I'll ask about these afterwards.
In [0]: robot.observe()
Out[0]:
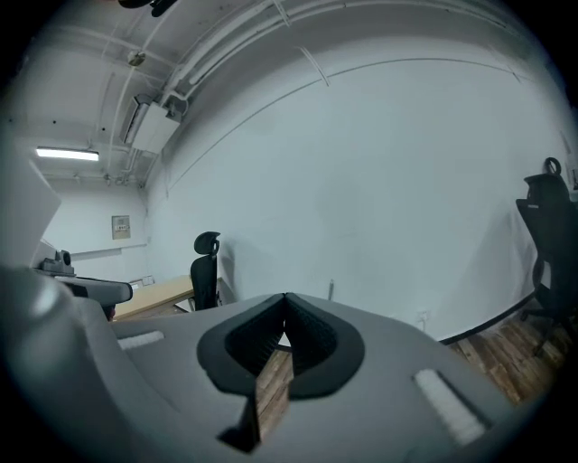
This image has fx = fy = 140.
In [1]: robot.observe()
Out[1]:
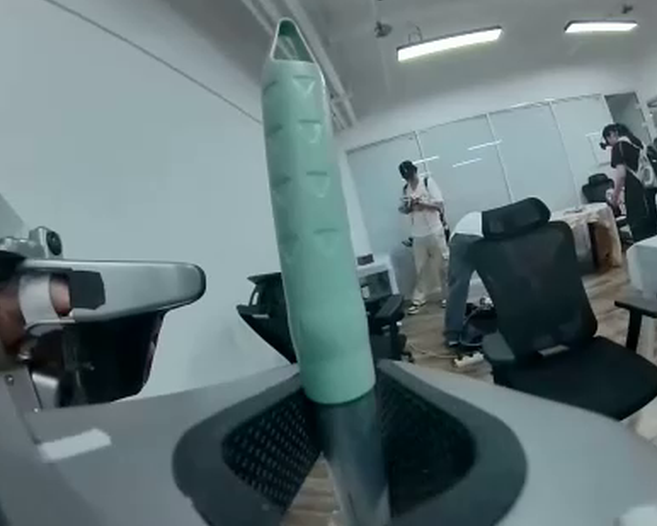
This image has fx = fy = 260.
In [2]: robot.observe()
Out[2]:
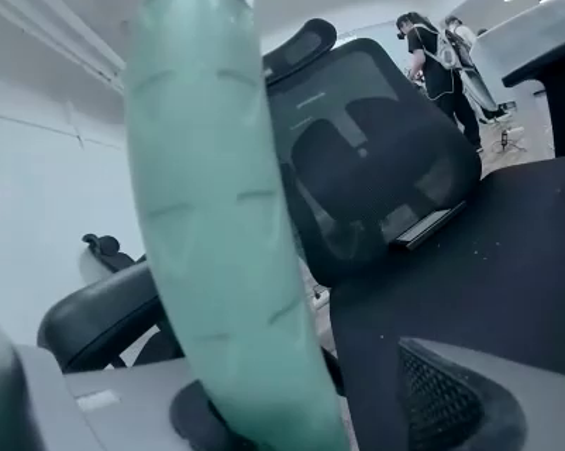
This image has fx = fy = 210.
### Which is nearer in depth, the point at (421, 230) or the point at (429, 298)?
the point at (429, 298)

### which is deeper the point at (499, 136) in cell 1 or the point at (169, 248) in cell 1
the point at (499, 136) in cell 1

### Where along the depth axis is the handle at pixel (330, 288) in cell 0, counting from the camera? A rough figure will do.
820 mm

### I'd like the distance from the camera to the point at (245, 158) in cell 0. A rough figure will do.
1086 mm

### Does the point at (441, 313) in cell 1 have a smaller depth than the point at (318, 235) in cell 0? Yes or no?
no

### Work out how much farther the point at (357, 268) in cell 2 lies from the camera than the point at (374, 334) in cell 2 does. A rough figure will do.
209 mm

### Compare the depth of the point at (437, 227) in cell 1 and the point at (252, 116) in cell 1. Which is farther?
the point at (437, 227) in cell 1

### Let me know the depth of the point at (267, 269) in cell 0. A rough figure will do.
1044 mm

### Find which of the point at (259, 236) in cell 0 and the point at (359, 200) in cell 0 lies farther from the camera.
the point at (259, 236) in cell 0

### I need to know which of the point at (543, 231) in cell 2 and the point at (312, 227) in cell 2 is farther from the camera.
the point at (312, 227) in cell 2

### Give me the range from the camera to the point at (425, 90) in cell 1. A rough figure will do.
3119 mm

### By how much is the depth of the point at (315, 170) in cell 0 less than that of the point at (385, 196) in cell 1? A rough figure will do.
2749 mm

